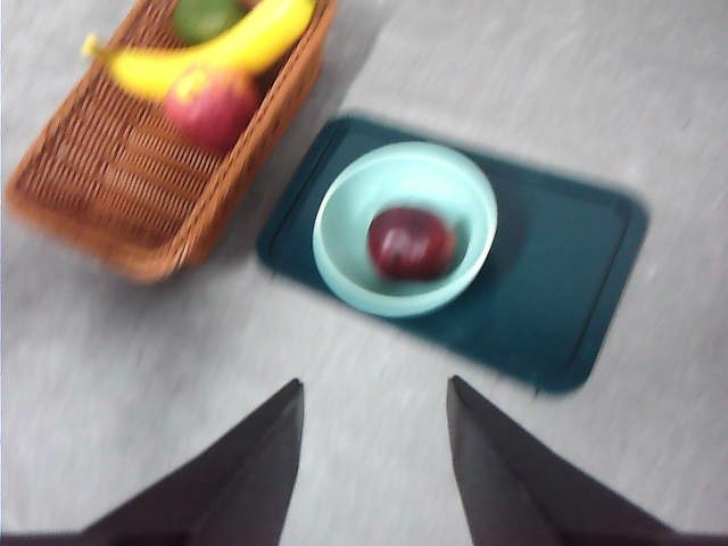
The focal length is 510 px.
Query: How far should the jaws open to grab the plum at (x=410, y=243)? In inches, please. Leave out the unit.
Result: 2
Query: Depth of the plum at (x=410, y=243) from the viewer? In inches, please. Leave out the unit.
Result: 13
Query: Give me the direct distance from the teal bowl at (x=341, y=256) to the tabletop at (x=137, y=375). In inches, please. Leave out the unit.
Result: 8
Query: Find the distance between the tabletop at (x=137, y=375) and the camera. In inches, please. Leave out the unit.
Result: 16
